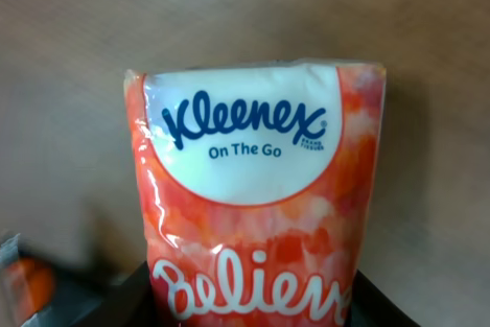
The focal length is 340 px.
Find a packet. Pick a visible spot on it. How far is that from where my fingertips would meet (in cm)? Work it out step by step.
Where the fingertips would meet: at (247, 262), depth ≈ 9.5 cm
Packet: at (255, 135), depth ≈ 6.3 cm
Ahead = object depth - fingertip depth = 6.3 - 9.5 = -3.2 cm
Right of the fingertips ≈ 0.1 cm
Down from the fingertips ≈ -3.5 cm
Total distance = √(ahead² + right² + down²) = √((-3.2)² + 0.1² + (-3.5)²) = 4.7 cm
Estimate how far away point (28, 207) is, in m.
0.153
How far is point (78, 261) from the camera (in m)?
0.153
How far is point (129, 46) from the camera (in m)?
0.111
